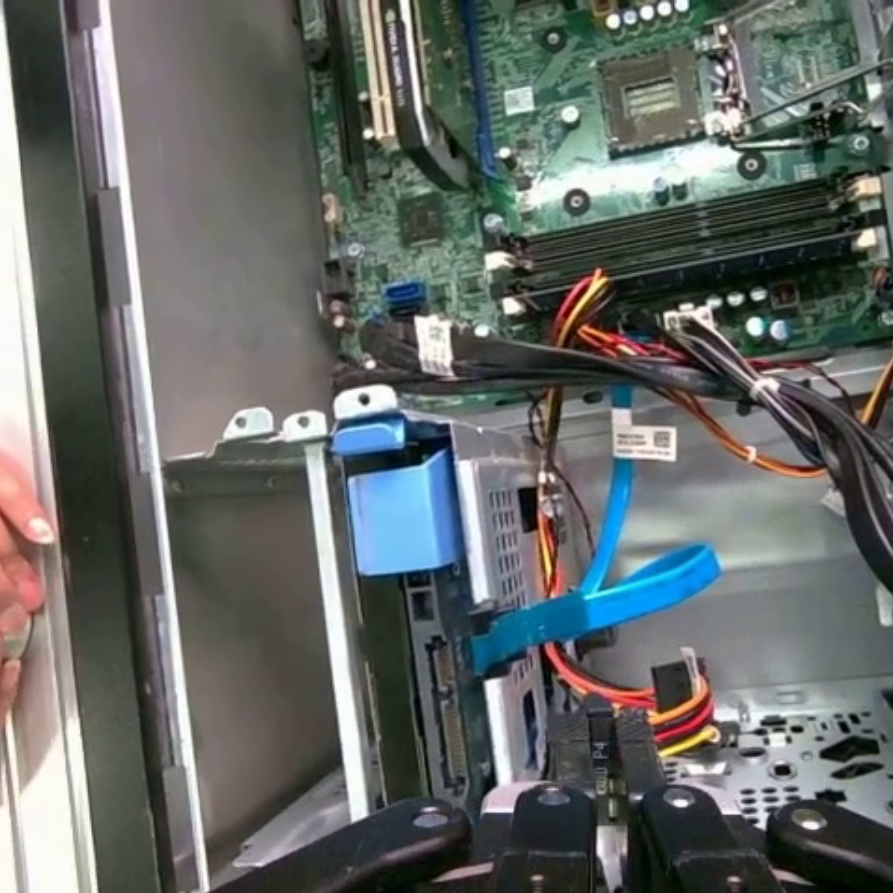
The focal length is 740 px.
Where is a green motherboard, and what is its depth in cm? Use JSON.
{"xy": [598, 126], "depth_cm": 32.1}
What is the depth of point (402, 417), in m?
0.189
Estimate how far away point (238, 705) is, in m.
0.238
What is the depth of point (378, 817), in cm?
10.2
